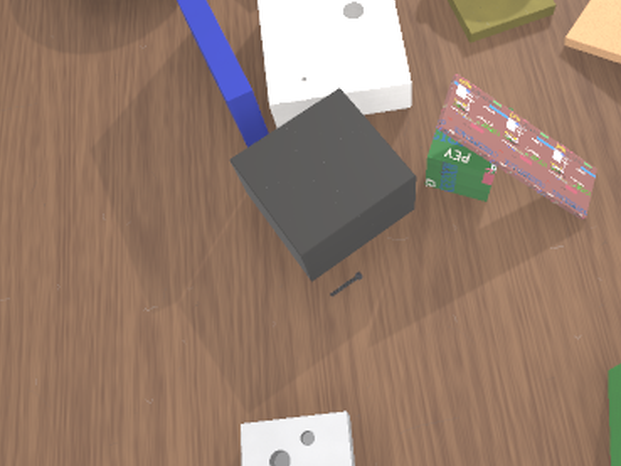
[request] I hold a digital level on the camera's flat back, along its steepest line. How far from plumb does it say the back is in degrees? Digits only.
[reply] 68
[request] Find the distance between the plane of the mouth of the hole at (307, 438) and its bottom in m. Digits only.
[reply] 0.012
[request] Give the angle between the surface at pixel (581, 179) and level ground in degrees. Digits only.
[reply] 35
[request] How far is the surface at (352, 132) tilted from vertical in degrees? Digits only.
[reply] 90
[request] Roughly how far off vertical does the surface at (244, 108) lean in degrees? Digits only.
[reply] 0
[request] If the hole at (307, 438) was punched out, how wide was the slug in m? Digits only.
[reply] 0.010
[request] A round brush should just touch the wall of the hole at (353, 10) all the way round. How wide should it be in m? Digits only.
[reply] 0.019
